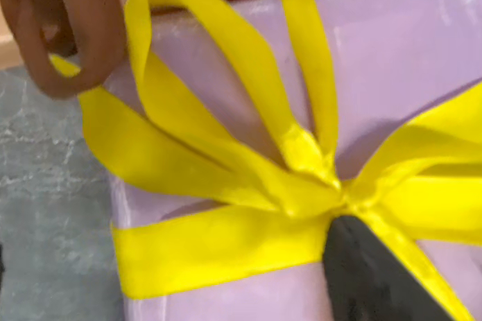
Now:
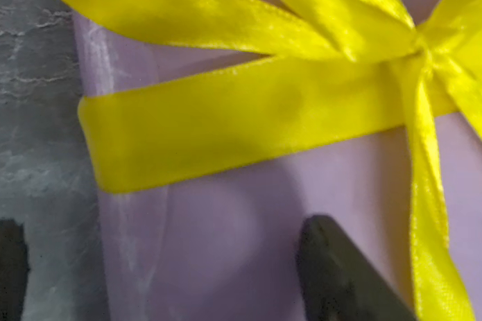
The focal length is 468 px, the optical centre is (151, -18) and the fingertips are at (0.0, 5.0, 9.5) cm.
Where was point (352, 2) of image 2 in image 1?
[290, 172]
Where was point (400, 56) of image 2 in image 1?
[329, 209]
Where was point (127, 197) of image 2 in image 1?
[140, 302]
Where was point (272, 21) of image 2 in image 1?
[235, 183]
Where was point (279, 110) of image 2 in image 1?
[246, 241]
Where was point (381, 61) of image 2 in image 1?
[313, 214]
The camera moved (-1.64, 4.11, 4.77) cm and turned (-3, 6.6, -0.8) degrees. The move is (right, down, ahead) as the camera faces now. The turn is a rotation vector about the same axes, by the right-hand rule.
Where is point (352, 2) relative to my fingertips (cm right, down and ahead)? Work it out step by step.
Match in image 1: (290, 172)
Lens distortion: small, but non-square pixels can throw off triangulation
Depth ≈ 9.3 cm
Right of the camera = (x − centre x) × depth / focal length = (352 − 151) × 9.3 / 468 = 4.0 cm
Down from the camera = (y − centre y) × depth / focal length = (2 − (-18)) × 9.3 / 468 = 0.4 cm
Offset = (right, down, depth) − fingertips = (4.0, 0.4, 9.3) − (0.0, 5.0, 9.5) = (4.0, -4.6, -0.2) cm
Between the fingers? no
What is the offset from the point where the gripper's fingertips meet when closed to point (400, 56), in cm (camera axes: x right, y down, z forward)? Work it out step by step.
Match in image 1: (329, 209)
Lens distortion: small
With the camera's turn undone = (329, 209) rotated by (3, -6.6, 0.8) degrees = (264, 174)
Disparity in x = 264 − 400 = -136 px
Pixels from centre = 264 − 151 = 113 px
Depth = (focal length × move right − pixels from centre × move ahead) / disparity = (468 × (-1.64) − 113 × 4.77) / (-136) = (-767.52 − 539.01) / (-136) = -1306.53 / (-136) = 9.6 cm
Right of the camera = (x − centre x) × depth / focal length = (400 − 151) × 9.6 / 468 = 5.1 cm
Down from the camera = (y − centre y) × depth / focal length = (56 − (-18)) × 9.6 / 468 = 1.5 cm
Offset = (right, down, depth) − fingertips = (5.1, 1.5, 9.6) − (0.0, 5.0, 9.5) = (5.1, -3.5, 0.1) cm
Between the fingers? no
